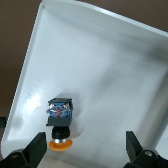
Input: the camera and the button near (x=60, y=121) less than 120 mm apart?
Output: No
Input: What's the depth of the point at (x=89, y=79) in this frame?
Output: 24.7 cm
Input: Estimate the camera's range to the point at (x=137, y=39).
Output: 22.5 cm
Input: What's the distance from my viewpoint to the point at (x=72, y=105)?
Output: 24.0 cm
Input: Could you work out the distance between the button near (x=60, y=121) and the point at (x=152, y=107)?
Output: 16.8 cm
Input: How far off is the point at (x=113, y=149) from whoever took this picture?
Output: 26.4 cm
